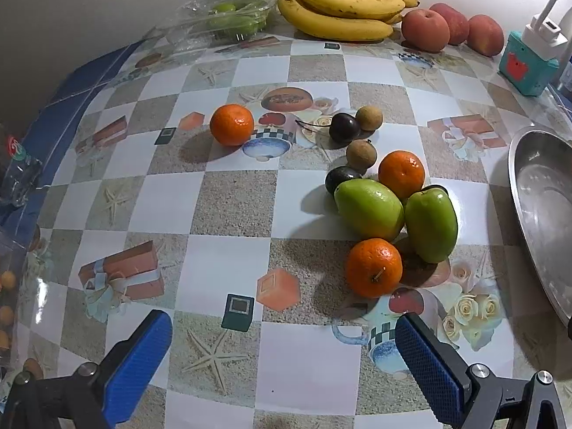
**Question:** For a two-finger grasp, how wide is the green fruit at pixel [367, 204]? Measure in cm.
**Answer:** 3.5cm.

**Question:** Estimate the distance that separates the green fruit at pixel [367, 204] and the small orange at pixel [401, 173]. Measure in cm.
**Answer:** 4.6cm.

